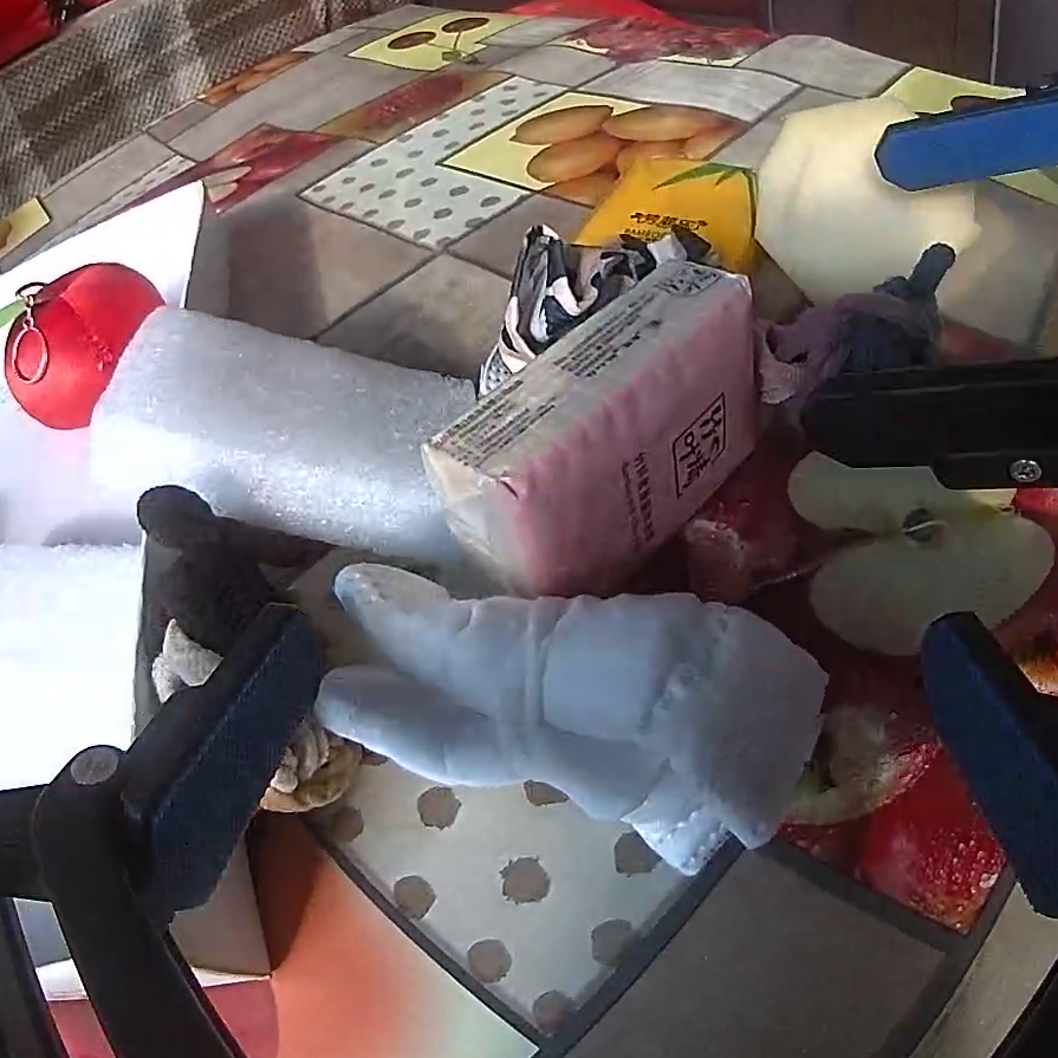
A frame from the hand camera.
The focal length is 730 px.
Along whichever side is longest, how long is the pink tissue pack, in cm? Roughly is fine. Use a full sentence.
The actual length of the pink tissue pack is close to 7 cm.
